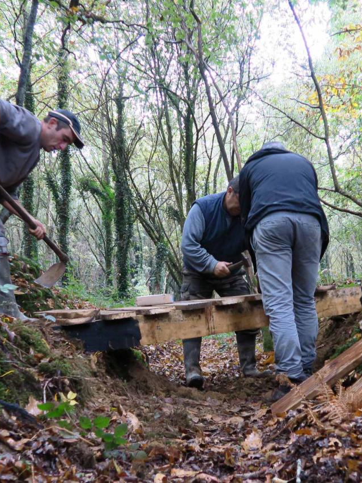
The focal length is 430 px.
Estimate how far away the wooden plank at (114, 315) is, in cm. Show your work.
Edges: (97, 314), (136, 314)
True span ~ 32.7 cm
Span in the image = 136 - 97 = 39 px
Depth = focal length * true span / span in the image = 430 * 32.7 / 39 = 360.5 cm
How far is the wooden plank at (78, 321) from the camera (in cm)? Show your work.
Edges: (56, 322), (94, 320)
True span ~ 31.2 cm
Span in the image = sqrt((94 - 56)**2 + (322 - 320)**2) = 38 px
Depth = focal length * true span / span in the image = 430 * 31.2 / 38 = 353.1 cm
